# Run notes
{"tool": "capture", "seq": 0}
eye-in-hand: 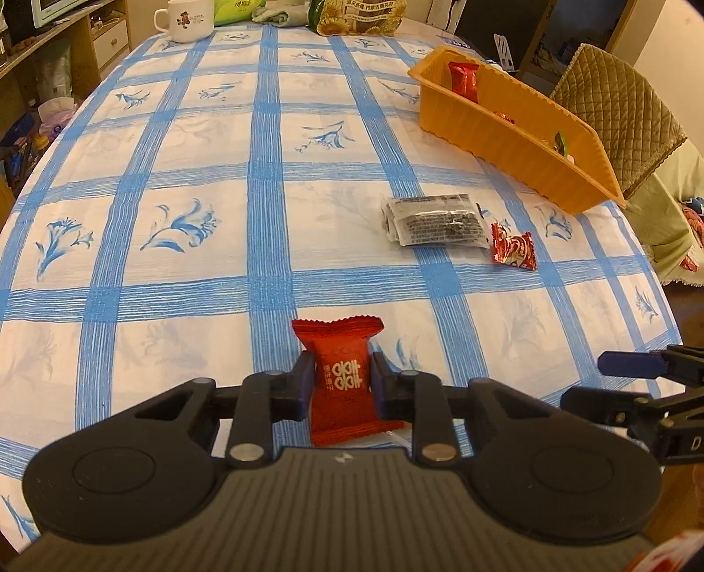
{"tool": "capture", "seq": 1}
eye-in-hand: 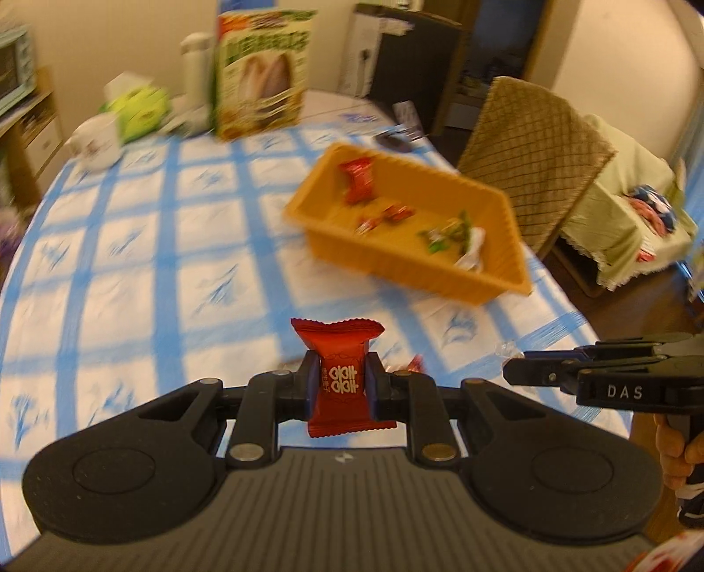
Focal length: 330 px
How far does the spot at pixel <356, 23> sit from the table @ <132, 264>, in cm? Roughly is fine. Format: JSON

{"estimate_cm": 118}

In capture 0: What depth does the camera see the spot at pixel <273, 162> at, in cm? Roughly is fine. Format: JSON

{"estimate_cm": 27}

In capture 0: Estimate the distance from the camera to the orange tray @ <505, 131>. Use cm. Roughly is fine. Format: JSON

{"estimate_cm": 28}

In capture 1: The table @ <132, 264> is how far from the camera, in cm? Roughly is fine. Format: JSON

{"estimate_cm": 33}

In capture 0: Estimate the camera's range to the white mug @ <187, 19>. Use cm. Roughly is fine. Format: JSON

{"estimate_cm": 37}

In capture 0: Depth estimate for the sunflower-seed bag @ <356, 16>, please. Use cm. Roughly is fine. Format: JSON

{"estimate_cm": 47}

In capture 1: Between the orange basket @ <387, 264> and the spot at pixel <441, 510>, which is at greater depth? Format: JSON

{"estimate": "orange basket @ <387, 264>"}

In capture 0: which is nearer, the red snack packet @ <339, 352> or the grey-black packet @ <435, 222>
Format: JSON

{"estimate": "red snack packet"}

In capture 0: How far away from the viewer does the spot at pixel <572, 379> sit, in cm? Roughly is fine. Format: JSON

{"estimate_cm": 20}

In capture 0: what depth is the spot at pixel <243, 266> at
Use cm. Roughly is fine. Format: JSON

{"estimate_cm": 21}

